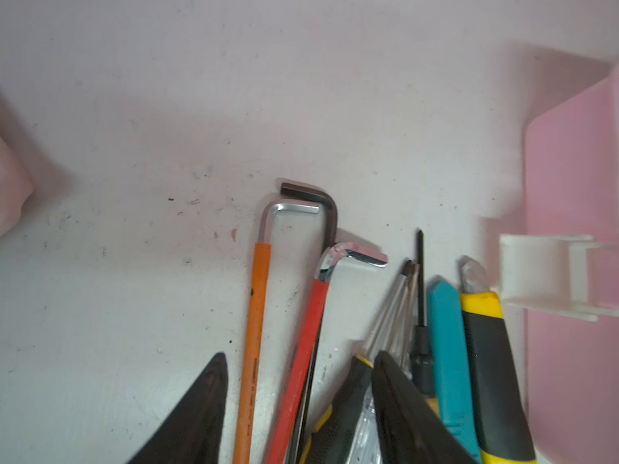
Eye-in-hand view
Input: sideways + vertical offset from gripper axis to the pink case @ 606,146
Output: It's 19.7 centimetres to the right and 4.7 centimetres up.
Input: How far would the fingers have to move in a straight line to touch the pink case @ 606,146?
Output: It's 23.0 centimetres.
